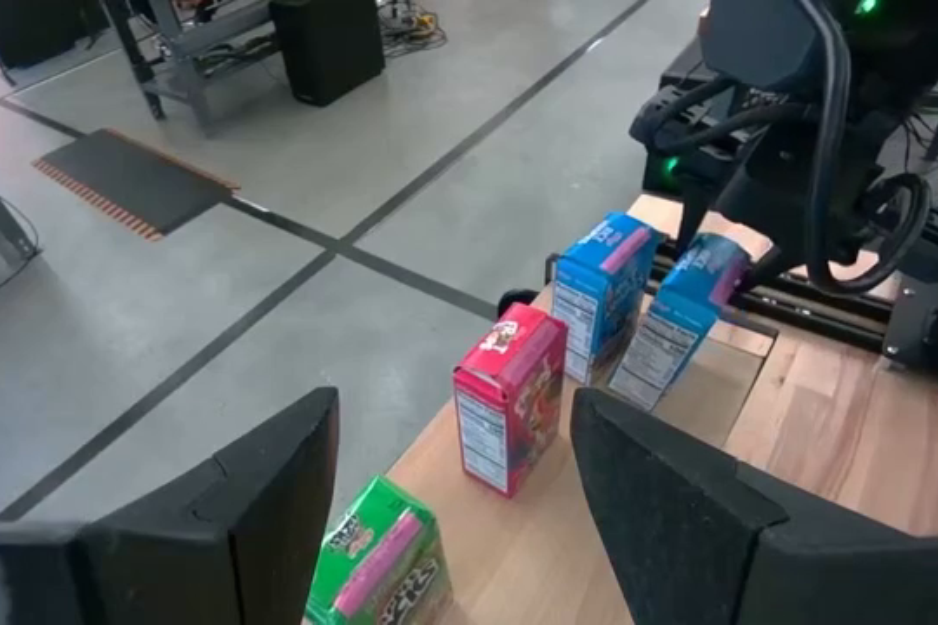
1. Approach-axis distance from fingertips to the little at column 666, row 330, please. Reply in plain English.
258 mm ahead.
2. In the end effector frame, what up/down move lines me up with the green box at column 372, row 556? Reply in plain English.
Around 140 mm down, I think.
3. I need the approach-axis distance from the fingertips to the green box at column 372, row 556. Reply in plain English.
Approx. 112 mm.
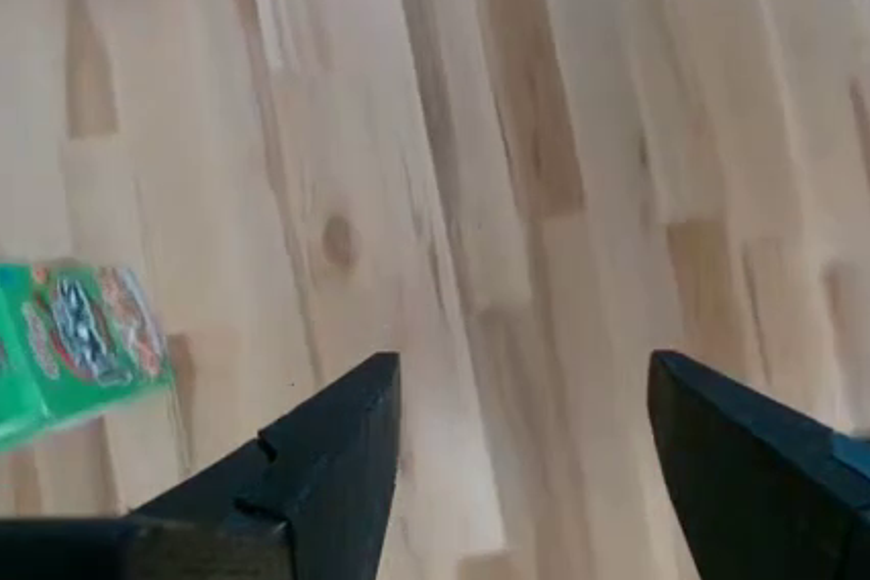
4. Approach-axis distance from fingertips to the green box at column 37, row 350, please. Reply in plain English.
160 mm ahead.
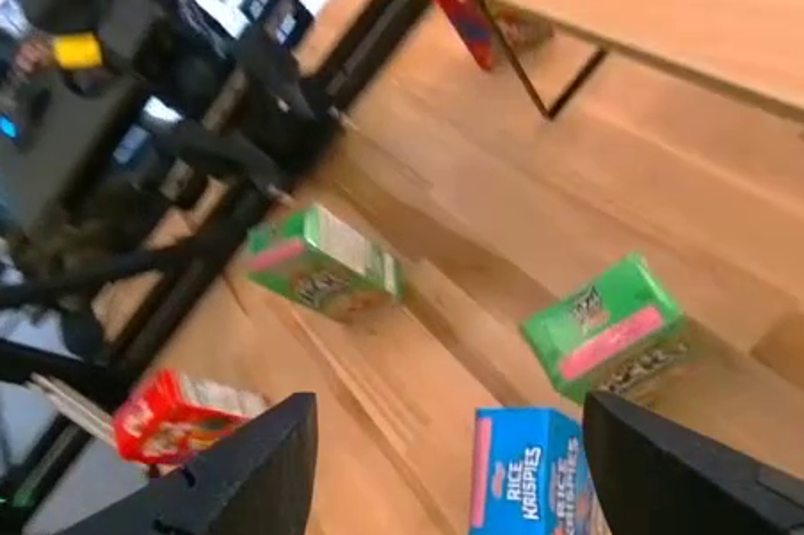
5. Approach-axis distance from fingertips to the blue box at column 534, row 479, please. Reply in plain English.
135 mm ahead.
